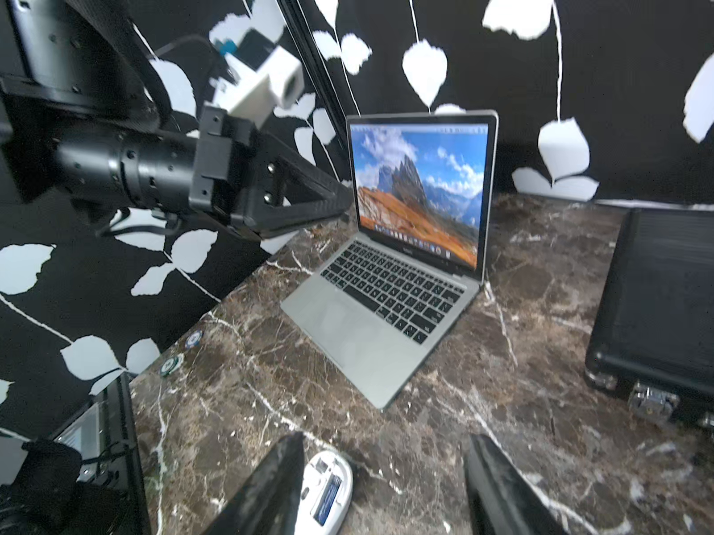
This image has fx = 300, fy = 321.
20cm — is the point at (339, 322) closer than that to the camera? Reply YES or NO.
NO

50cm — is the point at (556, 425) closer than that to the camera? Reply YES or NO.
YES

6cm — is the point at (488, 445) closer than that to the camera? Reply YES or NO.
NO

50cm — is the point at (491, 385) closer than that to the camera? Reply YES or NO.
YES

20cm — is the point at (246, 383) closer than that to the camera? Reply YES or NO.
NO

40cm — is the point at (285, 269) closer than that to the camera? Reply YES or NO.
NO

